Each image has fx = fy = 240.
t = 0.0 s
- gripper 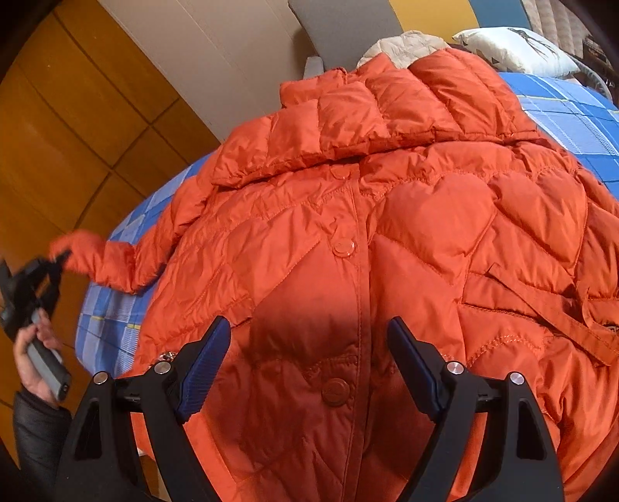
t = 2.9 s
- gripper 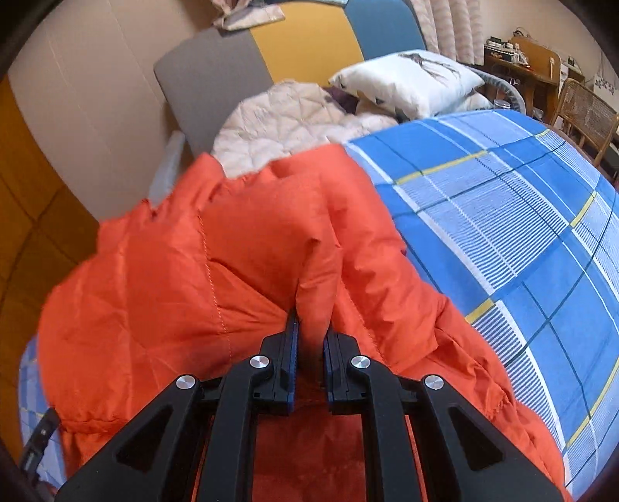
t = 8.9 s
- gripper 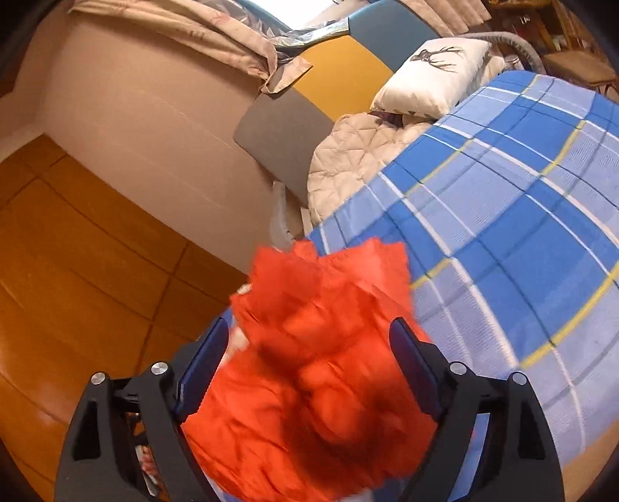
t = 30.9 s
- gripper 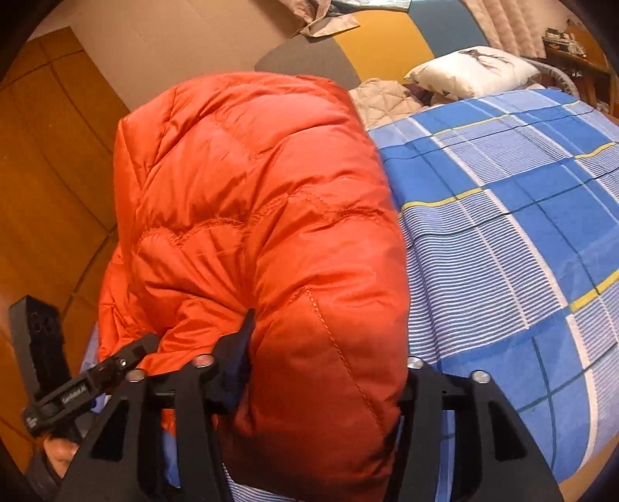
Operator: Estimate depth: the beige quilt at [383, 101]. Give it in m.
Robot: 0.704 m
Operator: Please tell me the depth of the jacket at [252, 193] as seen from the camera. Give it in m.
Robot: 0.114 m
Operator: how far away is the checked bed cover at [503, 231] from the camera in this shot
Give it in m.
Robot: 0.158 m
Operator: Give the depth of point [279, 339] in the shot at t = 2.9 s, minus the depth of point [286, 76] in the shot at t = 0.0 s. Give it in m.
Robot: -0.985 m
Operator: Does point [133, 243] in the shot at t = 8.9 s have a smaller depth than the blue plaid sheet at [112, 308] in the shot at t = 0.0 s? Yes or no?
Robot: No
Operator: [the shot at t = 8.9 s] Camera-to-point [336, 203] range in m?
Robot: 0.754 m
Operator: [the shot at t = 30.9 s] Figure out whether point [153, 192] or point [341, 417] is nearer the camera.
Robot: Point [341, 417]
